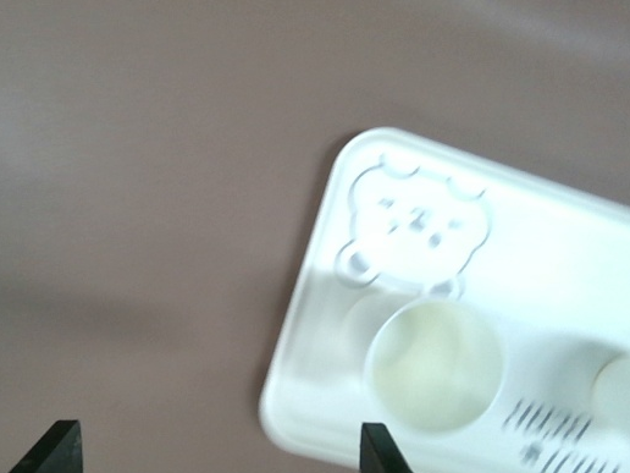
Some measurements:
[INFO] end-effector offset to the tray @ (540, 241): 21 centimetres right, 7 centimetres up, 17 centimetres forward
